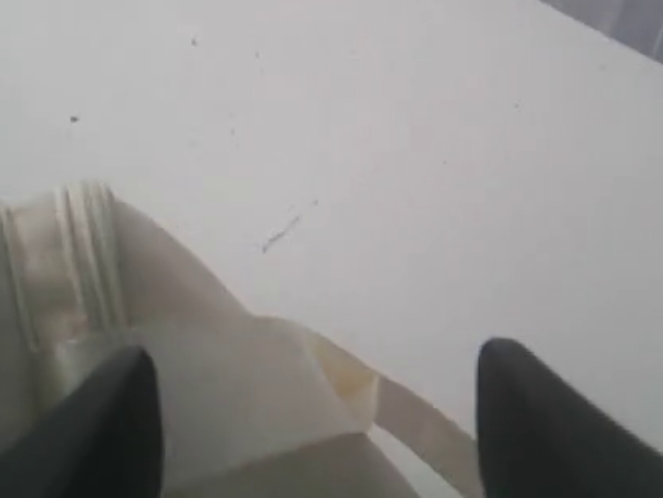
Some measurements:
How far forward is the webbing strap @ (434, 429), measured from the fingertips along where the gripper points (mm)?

176 mm

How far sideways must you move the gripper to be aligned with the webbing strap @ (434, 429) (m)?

0.055 m right

